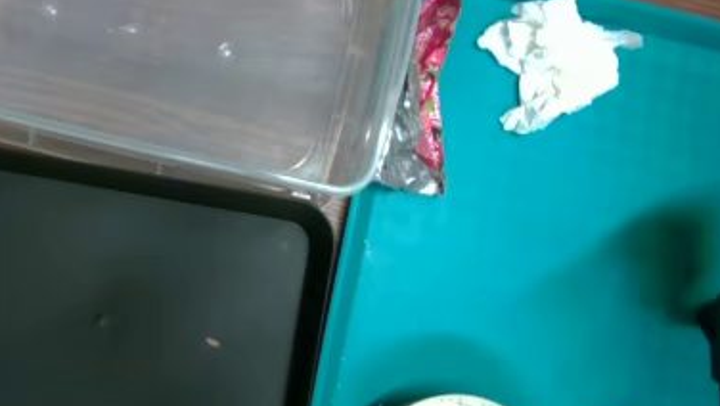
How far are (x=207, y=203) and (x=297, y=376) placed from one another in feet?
0.41

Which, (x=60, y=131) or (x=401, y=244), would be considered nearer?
(x=60, y=131)

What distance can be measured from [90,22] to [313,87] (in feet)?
0.50

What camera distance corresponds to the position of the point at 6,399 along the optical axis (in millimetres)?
358

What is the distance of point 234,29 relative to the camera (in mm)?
412

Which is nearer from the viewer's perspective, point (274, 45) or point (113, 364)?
point (113, 364)

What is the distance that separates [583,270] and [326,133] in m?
0.20

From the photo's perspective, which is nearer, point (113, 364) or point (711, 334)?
point (113, 364)

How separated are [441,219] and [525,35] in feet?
0.44

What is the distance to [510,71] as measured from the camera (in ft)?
1.47

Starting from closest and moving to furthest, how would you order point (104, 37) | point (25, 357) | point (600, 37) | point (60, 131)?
point (60, 131) < point (25, 357) < point (104, 37) < point (600, 37)

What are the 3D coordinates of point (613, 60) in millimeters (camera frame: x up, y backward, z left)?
(93, -435, -164)

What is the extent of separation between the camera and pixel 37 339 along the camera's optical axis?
0.37 m

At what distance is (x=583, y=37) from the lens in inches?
16.90

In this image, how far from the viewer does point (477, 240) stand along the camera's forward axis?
43.2 centimetres

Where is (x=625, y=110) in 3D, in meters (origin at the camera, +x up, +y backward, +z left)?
(0.065, -0.463, -0.183)

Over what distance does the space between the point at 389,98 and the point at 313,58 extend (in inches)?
4.59

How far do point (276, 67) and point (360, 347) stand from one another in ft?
0.63

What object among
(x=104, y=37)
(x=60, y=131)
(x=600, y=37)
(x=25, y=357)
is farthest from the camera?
(x=600, y=37)

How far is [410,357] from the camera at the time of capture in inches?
16.33

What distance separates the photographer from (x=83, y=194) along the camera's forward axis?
380mm

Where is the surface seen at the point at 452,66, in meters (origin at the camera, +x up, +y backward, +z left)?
(0.093, -0.440, -0.062)

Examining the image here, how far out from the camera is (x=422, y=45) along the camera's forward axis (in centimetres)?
40.1
